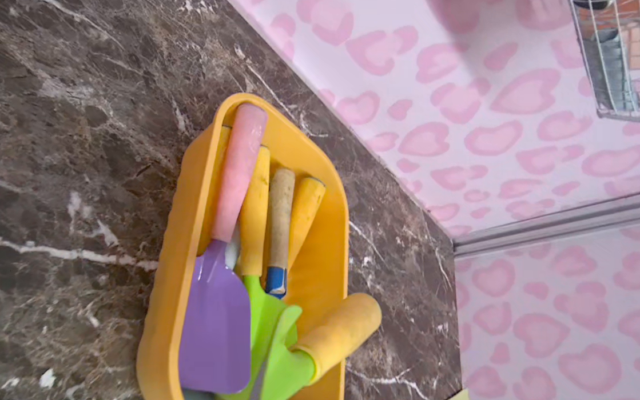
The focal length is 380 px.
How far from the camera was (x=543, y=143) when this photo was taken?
65.2 cm

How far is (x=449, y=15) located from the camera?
489 mm

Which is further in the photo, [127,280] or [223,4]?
[223,4]

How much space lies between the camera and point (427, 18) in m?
0.491

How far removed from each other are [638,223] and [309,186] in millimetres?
634

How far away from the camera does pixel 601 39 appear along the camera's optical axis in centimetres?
34.6

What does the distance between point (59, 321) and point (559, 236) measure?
0.819 metres

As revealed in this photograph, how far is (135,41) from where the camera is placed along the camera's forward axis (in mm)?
314

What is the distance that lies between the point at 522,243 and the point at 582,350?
0.642ft

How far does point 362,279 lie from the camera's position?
0.505 meters

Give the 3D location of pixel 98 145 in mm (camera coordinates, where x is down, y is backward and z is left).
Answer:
(-38, -257, 161)

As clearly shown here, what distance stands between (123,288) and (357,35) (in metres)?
0.392

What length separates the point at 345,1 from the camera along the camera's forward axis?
1.537 ft

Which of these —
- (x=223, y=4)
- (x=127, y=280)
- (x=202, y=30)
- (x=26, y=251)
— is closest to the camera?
(x=26, y=251)

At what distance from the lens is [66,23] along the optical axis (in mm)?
266

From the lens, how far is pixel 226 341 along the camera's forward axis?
262 millimetres

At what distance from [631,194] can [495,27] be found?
419 millimetres

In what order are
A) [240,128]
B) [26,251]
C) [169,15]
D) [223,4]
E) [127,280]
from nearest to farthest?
[26,251], [127,280], [240,128], [169,15], [223,4]

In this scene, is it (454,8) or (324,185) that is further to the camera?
(454,8)

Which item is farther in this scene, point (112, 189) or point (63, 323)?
point (112, 189)

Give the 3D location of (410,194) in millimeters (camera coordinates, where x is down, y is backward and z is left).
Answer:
(-4, -702, -143)

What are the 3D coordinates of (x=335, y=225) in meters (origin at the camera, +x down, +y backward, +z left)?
(0.024, -0.367, -0.010)

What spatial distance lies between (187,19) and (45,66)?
16.2 centimetres
